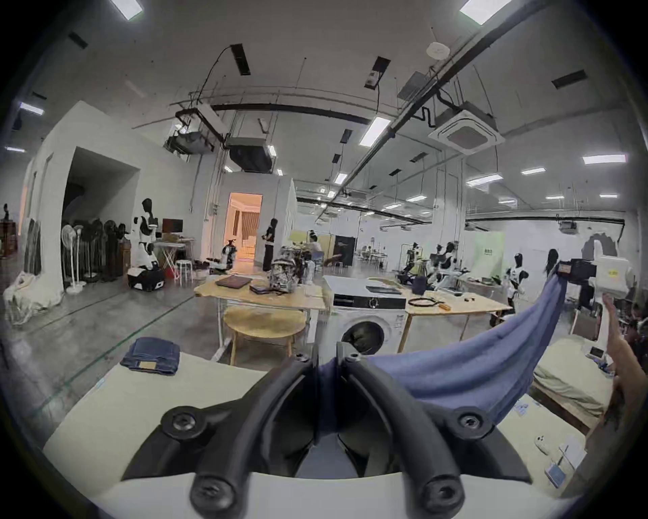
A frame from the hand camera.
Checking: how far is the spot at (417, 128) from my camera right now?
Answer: 15.9 ft or so.
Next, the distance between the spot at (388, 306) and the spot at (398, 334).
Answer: About 0.9 ft.
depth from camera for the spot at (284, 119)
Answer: 18.1 ft, roughly.
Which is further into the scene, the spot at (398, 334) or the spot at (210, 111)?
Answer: It would be the spot at (210, 111).
